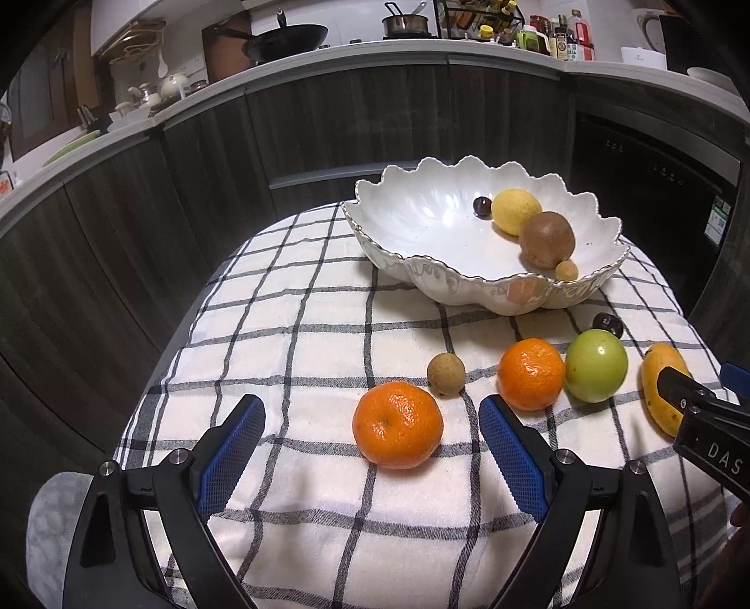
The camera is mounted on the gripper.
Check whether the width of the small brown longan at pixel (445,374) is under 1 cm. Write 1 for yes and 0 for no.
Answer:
0
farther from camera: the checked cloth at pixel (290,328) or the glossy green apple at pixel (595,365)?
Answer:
The checked cloth.
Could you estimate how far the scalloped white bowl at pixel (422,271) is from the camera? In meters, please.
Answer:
~0.183 m.
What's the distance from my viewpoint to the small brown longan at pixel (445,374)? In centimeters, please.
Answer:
~17.1 cm.
